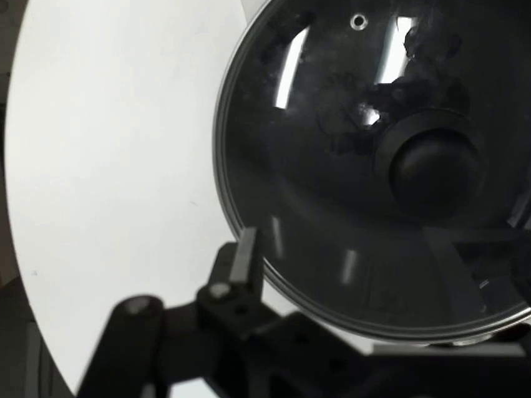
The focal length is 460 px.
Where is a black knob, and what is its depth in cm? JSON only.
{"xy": [437, 165], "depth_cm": 20.9}
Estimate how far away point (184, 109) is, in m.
0.40
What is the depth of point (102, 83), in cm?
40.1
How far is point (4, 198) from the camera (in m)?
0.71
